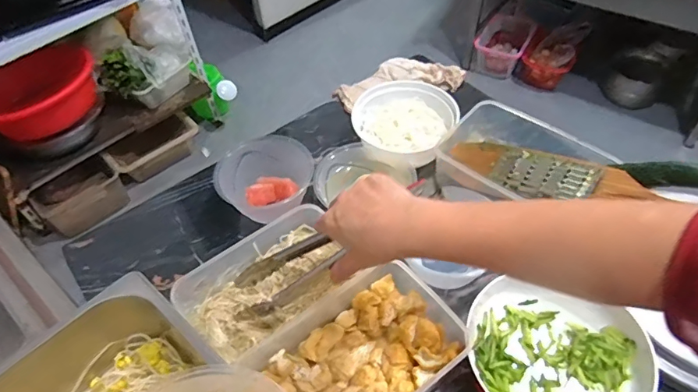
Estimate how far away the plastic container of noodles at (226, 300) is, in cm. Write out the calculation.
Edges: (177, 311), (321, 211)
Physical span ≈ 22.5 cm
Apparent span = √((321 - 177)² + (311 - 211)²) = 175 px
Focal length ≈ 480 px
Depth = focal length × physical span / apparent span = 480 × 22.5 / 175 = 61.7 cm
